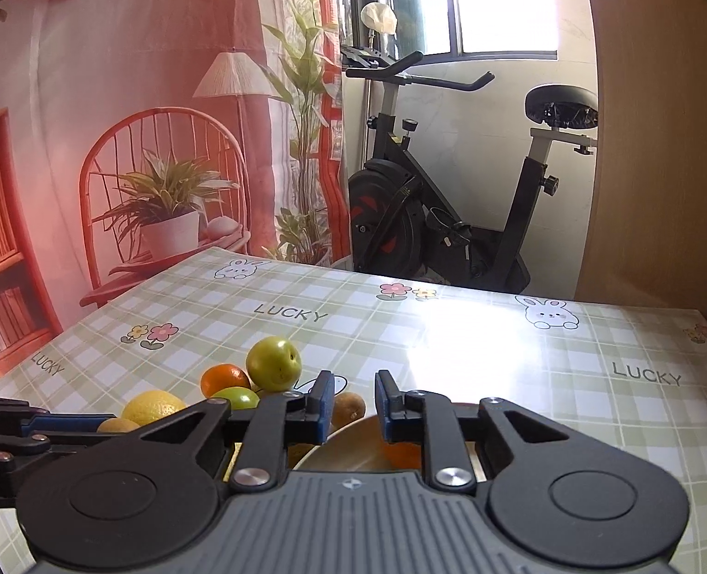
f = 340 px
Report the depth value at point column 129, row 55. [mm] 472 mm
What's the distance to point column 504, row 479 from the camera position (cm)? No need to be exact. 5 cm
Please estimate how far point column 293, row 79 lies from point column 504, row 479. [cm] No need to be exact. 103 cm
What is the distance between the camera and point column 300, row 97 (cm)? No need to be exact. 90 cm
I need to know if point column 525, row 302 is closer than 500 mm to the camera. yes
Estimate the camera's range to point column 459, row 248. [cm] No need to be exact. 103 cm
